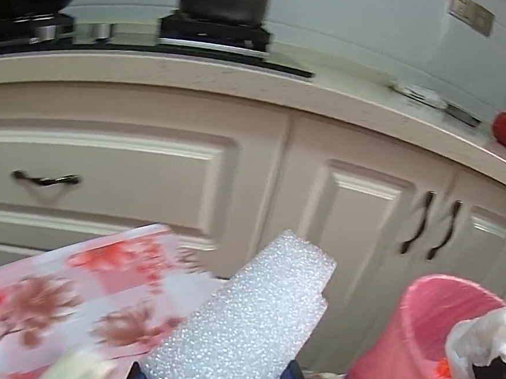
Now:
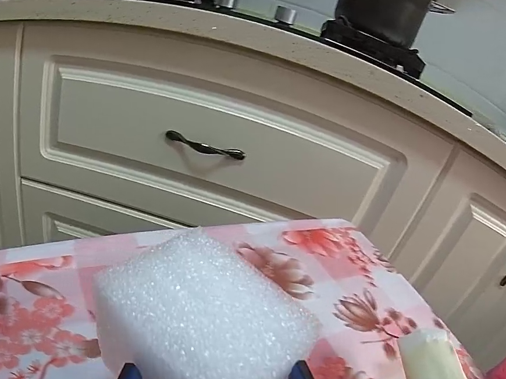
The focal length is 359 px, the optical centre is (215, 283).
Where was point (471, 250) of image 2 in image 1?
[351, 222]
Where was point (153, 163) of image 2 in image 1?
[12, 202]
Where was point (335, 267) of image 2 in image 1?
[116, 281]
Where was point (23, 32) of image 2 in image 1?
out of view
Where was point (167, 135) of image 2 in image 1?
[15, 175]
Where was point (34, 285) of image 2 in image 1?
out of view
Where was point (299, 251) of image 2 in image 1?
[81, 272]
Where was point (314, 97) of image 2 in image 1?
[122, 107]
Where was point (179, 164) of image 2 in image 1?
[30, 199]
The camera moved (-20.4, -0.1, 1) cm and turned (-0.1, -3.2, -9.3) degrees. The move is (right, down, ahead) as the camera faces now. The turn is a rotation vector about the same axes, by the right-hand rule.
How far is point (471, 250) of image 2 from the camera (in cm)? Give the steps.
Same point in image 1: (351, 222)
Lens distortion: too large to triangulate
Depth ~ 53.6 cm
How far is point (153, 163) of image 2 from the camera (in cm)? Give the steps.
Same point in image 1: (12, 202)
Lens distortion: too large to triangulate
Depth ~ 57.4 cm
